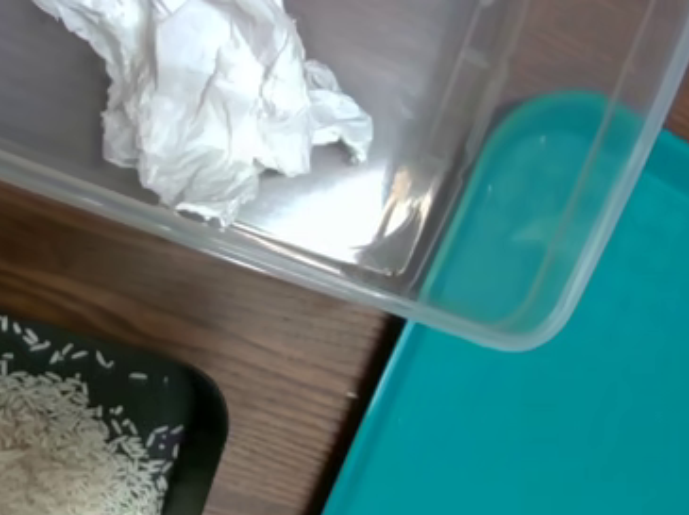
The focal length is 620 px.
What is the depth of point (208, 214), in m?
0.203
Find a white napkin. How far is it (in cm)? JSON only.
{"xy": [223, 112], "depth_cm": 21.3}
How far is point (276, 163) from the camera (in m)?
0.226
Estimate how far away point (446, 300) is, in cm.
27.9
